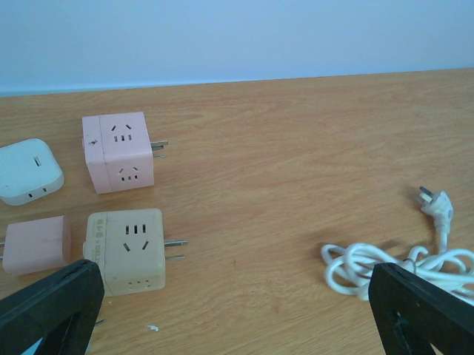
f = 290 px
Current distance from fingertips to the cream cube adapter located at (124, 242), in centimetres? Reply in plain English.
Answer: From the end effector fingertips to the cream cube adapter located at (124, 242) it is 15.2 cm.
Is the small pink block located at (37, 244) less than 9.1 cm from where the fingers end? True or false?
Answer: False.
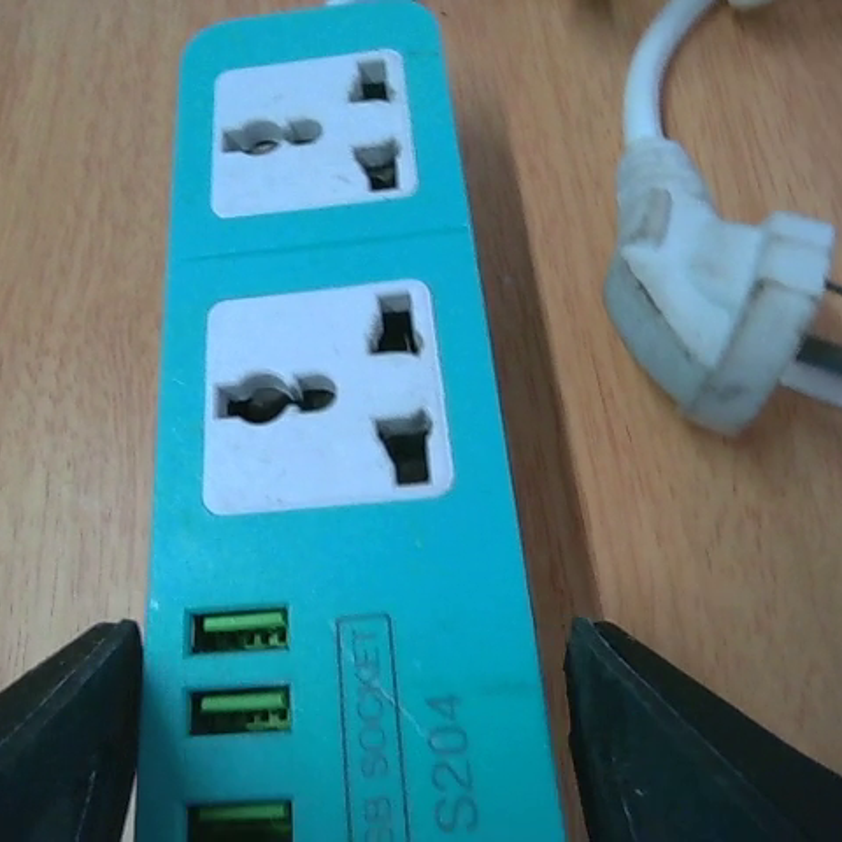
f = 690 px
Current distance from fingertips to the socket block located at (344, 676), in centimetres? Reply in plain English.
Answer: From the end effector fingertips to the socket block located at (344, 676) it is 1.3 cm.
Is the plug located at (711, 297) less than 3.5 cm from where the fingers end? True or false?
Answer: False.
